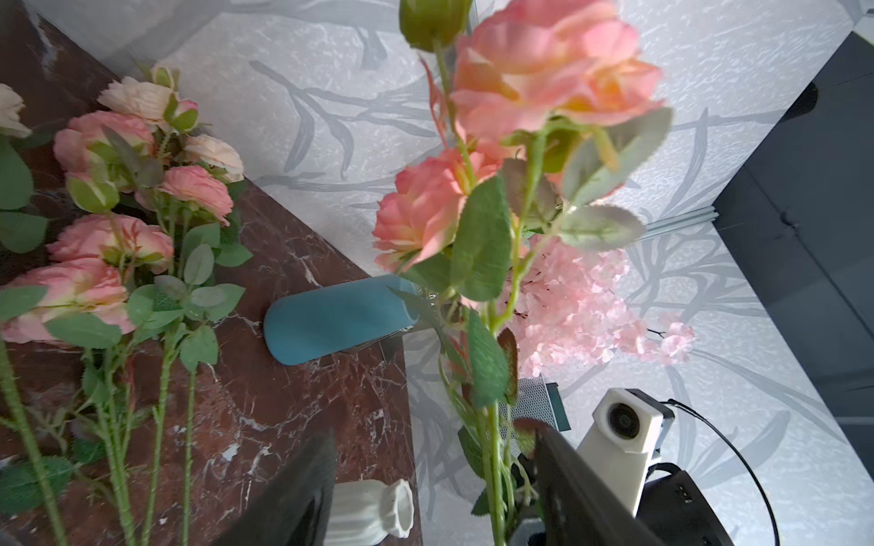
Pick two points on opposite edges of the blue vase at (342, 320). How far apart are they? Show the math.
Physical size ≈ 8.7 cm
Edges: (332, 286), (351, 348)
Size in pixels = sqrt((351 - 332)^2 + (348 - 286)^2) = 65 px
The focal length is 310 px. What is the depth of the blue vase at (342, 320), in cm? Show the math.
Depth = focal length * physical size / size in pixels = 310 * 8.7 / 65 = 41.5 cm
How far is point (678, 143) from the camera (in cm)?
62.0
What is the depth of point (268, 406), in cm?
42.4
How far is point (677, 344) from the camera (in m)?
0.57
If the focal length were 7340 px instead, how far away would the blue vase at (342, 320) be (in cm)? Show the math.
Depth = focal length * physical size / size in pixels = 7340 * 8.7 / 65 = 982.4 cm
